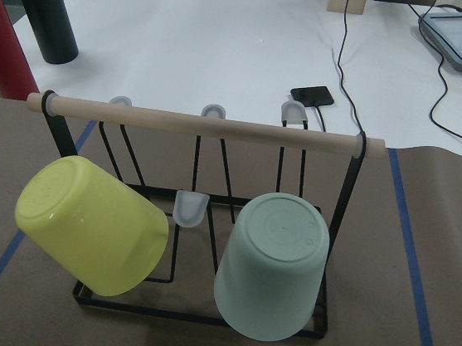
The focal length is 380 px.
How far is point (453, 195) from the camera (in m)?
0.455
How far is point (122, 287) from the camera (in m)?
0.268
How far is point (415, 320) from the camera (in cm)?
35.1
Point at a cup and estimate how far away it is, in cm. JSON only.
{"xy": [273, 262], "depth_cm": 22.0}
